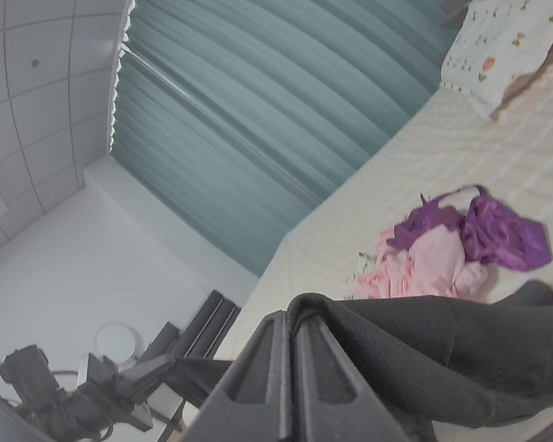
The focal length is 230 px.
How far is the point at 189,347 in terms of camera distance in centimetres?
236.1

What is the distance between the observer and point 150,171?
8.939 ft

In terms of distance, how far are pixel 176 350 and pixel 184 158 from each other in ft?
6.646

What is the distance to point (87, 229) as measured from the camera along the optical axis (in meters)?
2.588

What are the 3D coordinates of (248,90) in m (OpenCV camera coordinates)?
(-0.224, -1.000, 1.631)

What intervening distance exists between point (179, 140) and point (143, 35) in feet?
3.623

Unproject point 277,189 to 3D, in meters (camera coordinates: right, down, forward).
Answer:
(0.012, -0.283, 2.122)

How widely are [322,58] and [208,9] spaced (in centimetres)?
97.4

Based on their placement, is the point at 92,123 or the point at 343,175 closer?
the point at 343,175

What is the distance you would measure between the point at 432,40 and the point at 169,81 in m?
2.125

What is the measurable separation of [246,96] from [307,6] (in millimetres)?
800

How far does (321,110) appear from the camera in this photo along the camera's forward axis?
153.3 cm

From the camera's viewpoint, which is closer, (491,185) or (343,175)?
(491,185)

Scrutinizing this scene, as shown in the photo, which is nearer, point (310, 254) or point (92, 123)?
point (310, 254)

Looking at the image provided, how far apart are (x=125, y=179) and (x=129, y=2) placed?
2193mm

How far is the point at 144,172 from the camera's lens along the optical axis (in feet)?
9.145

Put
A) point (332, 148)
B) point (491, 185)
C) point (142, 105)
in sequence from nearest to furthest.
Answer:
point (491, 185) → point (332, 148) → point (142, 105)

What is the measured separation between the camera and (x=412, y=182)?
673 mm

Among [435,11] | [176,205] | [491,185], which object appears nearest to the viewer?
[491,185]

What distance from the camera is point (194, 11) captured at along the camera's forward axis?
1340 millimetres

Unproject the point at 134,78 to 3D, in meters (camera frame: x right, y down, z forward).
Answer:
(-1.505, -1.429, 1.941)

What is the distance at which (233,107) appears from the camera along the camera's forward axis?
69.58 inches

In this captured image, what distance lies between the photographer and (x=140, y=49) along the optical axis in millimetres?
1709
